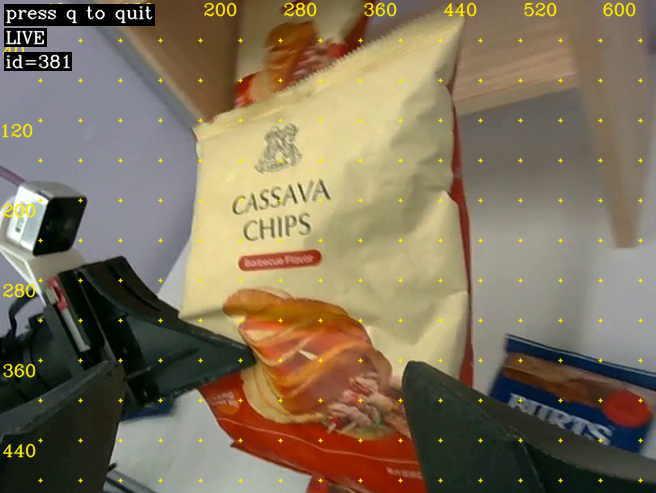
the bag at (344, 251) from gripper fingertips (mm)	132
